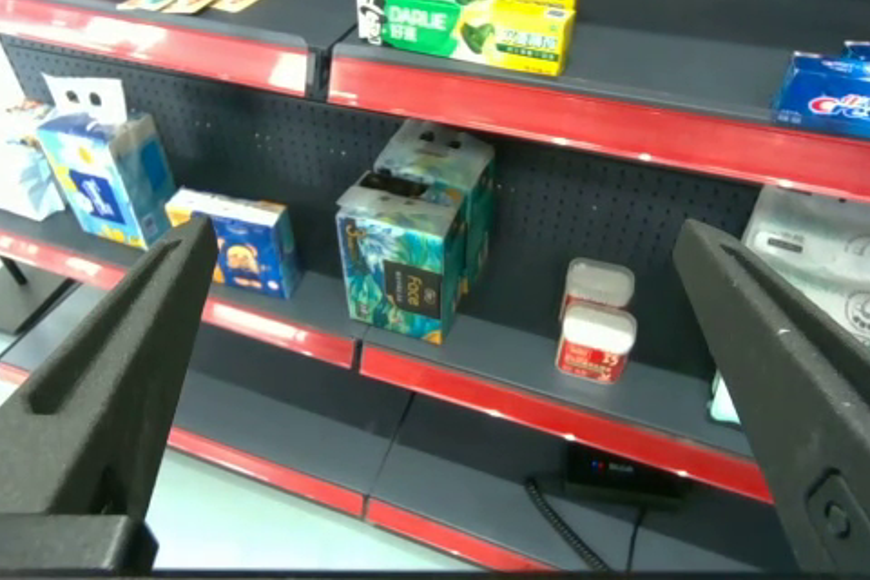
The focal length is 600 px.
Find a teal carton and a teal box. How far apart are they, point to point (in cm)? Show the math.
Teal carton: pixel (432, 154), depth ≈ 73.8 cm
Teal box: pixel (399, 216), depth ≈ 65.3 cm
Difference across the image ≈ 9.2 cm
Depth difference = 73.8 − 65.3 = 8.5 cm
Distance = √(difference across the image² + depth difference²) = √(9.2² + 8.5²) = 12.5 cm
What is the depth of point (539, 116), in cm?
46.6
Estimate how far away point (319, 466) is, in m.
0.973
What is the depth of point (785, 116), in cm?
41.6
